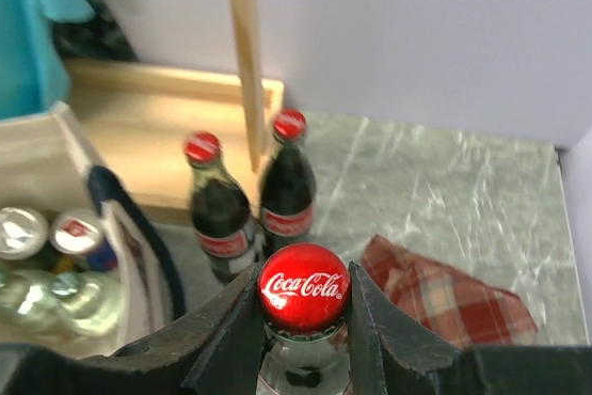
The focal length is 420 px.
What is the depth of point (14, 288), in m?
0.390
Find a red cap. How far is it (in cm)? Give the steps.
Position in the image: (304, 280)
Edges: (258, 288), (349, 288)
Size in the image = 349 - 258 = 91 px
True size ≈ 2.7 cm
Distance = focal length * true size / size in the image = 420 * 2.7 / 91 = 12.5 cm
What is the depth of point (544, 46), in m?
0.556
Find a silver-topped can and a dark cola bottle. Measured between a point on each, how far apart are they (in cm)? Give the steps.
Silver-topped can: at (17, 230), depth ≈ 41.8 cm
Dark cola bottle: at (223, 223), depth ≈ 39.8 cm
Difference in the image plane ≈ 21.4 cm
Depth difference = 41.8 - 39.8 = 2.0 cm
Straight-line distance = sqrt(difference in the image plane^2 + depth difference^2) = sqrt(21.4^2 + 2.0^2) = 21.5 cm
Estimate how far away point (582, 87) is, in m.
0.609
